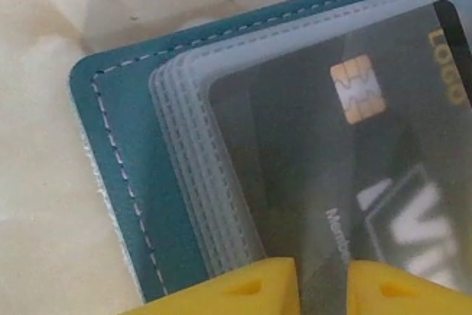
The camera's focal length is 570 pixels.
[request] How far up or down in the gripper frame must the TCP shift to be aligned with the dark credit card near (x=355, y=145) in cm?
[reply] 1.6 cm up
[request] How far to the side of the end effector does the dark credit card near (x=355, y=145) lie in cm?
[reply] 0.6 cm right
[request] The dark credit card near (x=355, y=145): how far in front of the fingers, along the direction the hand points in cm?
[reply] 1.9 cm
